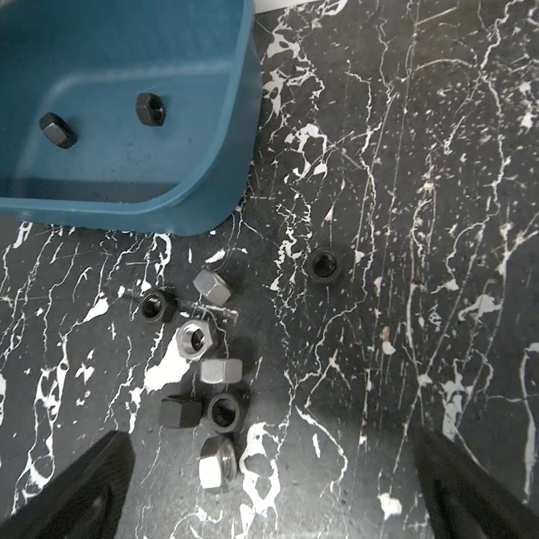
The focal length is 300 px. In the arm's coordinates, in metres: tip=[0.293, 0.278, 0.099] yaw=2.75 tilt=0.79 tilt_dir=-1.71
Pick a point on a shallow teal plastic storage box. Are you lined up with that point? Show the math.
Shallow teal plastic storage box: pixel (69, 59)
Spot straight below the gripper: (312, 413)
Offset right in the picture ≈ -0.222 m
Offset up in the picture ≈ 0.288 m
Picture right, in the arm's axes = (cos(yaw), sin(yaw)) = (cos(2.75), sin(2.75)) = (-0.924, 0.382)
Picture up, in the arm's axes = (-sin(yaw), cos(yaw)) = (-0.382, -0.924)
Move = offset right · picture right + offset up · picture up = -0.222 · (-0.924, 0.382) + 0.288 · (-0.382, -0.924) = (0.095, -0.351) m
Target = tip + move = (0.293, 0.278) + (0.095, -0.351) = (0.388, -0.073) m
Distance to move = √(0.095² + (-0.351)²) = 0.364 m
Lined up (within 0.02 m)? 0.364 ≥ 0.02, so no
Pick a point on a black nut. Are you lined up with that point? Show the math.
Black nut: pixel (180, 410)
Spot straight below the gripper: (312, 413)
Offset right in the picture ≈ -0.071 m
Offset up in the picture ≈ 0.001 m
Picture right, in the arm's axes = (cos(yaw), sin(yaw)) = (cos(2.75), sin(2.75)) = (-0.924, 0.382)
Picture up, in the arm's axes = (-sin(yaw), cos(yaw)) = (-0.382, -0.924)
Move = offset right · picture right + offset up · picture up = -0.071 · (-0.924, 0.382) + 0.001 · (-0.382, -0.924) = (0.065, -0.028) m
Target = tip + move = (0.293, 0.278) + (0.065, -0.028) = (0.358, 0.250) m
Distance to move = √(0.065² + (-0.028)²) = 0.071 m
Lined up (within 0.02 m)? 0.071 ≥ 0.02, so no
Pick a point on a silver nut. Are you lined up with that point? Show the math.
Silver nut: pixel (210, 285)
Spot straight below the gripper: (312, 413)
Offset right in the picture ≈ -0.056 m
Offset up in the picture ≈ 0.068 m
Picture right, in the arm's axes = (cos(yaw), sin(yaw)) = (cos(2.75), sin(2.75)) = (-0.924, 0.382)
Picture up, in the arm's axes = (-sin(yaw), cos(yaw)) = (-0.382, -0.924)
Move = offset right · picture right + offset up · picture up = -0.056 · (-0.924, 0.382) + 0.068 · (-0.382, -0.924) = (0.026, -0.084) m
Target = tip + move = (0.293, 0.278) + (0.026, -0.084) = (0.319, 0.194) m
Distance to move = √(0.026² + (-0.084)²) = 0.088 m
Lined up (within 0.02 m)? 0.088 ≥ 0.02, so no
